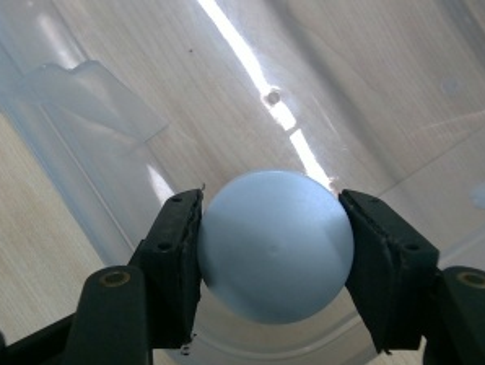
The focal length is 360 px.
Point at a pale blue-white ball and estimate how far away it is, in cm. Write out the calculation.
Location: (274, 245)
Opposite edges: (199, 247), (353, 247)
Apparent size = 353 − 199 = 154 px
Actual size ≈ 3.7 cm
Distance = focal length × actual size / apparent size = 360 × 3.7 / 154 = 8.6 cm
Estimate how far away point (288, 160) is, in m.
0.182
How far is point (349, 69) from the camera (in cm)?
18.1
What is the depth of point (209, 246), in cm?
8.5
